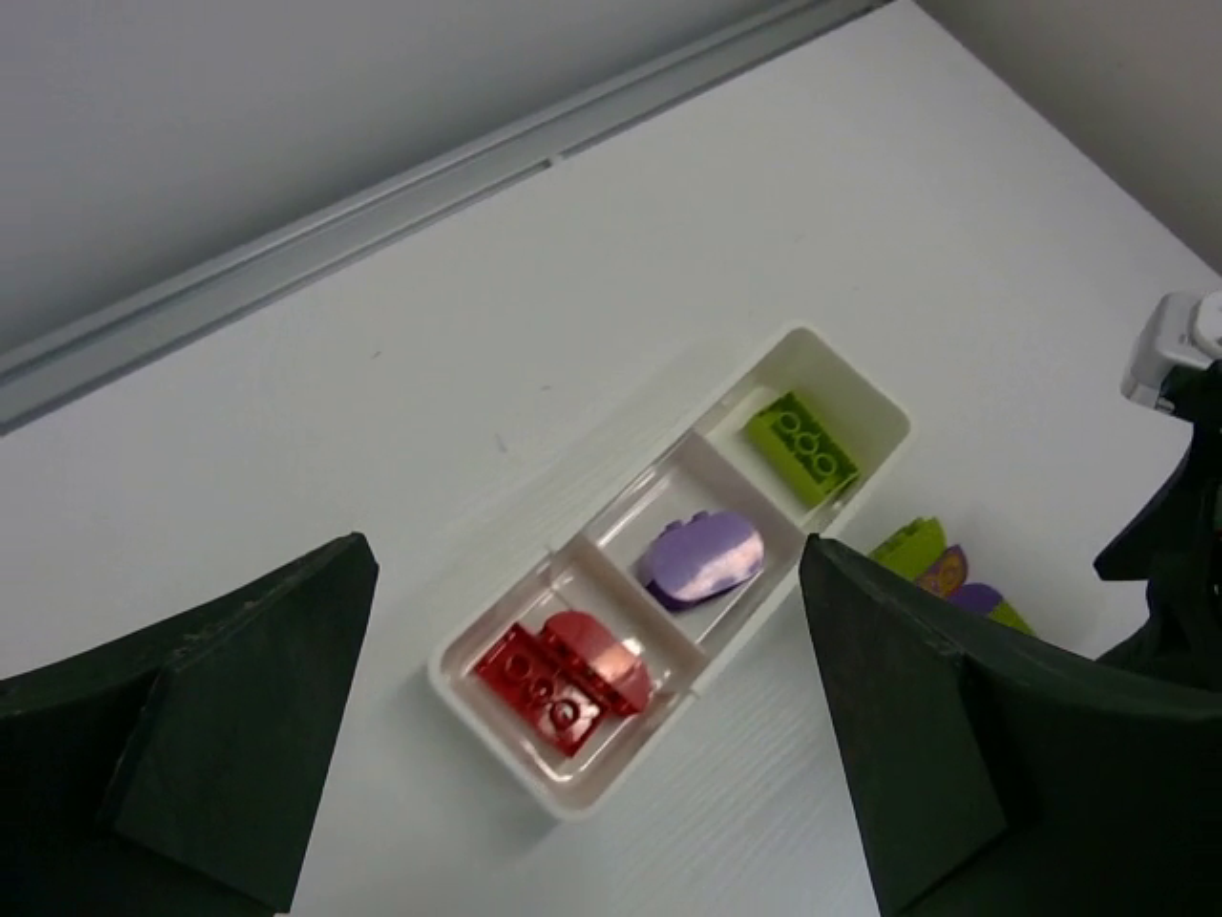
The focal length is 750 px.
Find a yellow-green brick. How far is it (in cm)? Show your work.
Pixel: (812, 434)
Edges: (774, 473), (825, 430)
Size in pixels = sqrt((825 - 774)^2 + (473 - 430)^2) = 67 px
Real size ≈ 4.0 cm
Distance = focal length * real size / size in pixels = 750 * 4.0 / 67 = 44.8 cm
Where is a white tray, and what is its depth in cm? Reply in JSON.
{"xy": [499, 749], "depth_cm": 31.4}
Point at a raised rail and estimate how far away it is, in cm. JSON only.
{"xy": [380, 203], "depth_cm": 48.1}
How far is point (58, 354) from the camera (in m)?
0.411
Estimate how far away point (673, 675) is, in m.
0.384
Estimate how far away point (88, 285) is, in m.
0.415
